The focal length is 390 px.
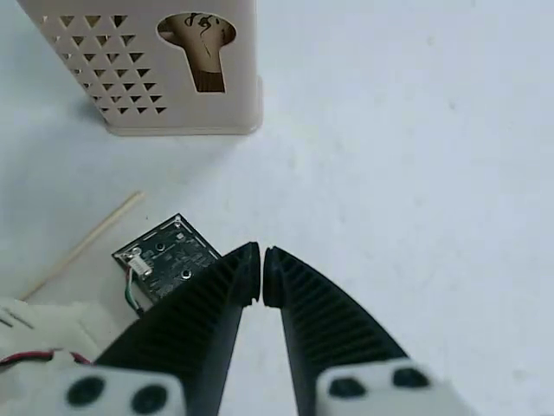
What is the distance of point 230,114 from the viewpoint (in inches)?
12.99

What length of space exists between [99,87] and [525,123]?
36.8 cm

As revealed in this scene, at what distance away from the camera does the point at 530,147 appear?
0.35m

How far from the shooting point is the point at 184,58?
0.879 feet

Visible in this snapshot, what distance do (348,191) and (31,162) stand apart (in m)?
0.28

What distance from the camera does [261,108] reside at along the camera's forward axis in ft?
1.18

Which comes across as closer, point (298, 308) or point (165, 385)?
point (165, 385)

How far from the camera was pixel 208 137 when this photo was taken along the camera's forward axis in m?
0.35

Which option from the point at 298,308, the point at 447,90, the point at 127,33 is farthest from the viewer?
the point at 447,90

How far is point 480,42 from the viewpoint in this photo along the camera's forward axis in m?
0.40

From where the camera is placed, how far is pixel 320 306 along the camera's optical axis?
0.10m

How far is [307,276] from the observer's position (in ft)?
0.39

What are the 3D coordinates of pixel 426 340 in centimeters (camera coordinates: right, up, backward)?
(10.3, -9.7, -28.8)

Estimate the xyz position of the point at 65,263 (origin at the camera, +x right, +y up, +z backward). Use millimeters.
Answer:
(-174, -43, -309)

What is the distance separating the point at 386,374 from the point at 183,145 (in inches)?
12.17

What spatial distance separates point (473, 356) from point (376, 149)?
0.18 metres

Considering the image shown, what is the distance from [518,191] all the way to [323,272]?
0.18 m

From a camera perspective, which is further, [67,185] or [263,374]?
[67,185]

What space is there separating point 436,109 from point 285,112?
0.468 feet

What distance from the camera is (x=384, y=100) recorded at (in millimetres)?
373

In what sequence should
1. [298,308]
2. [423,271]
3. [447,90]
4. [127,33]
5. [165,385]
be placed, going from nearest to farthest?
[165,385] < [298,308] < [127,33] < [423,271] < [447,90]

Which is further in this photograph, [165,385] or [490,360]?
[490,360]

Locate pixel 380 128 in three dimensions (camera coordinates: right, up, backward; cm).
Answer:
(8.7, 7.3, -36.0)
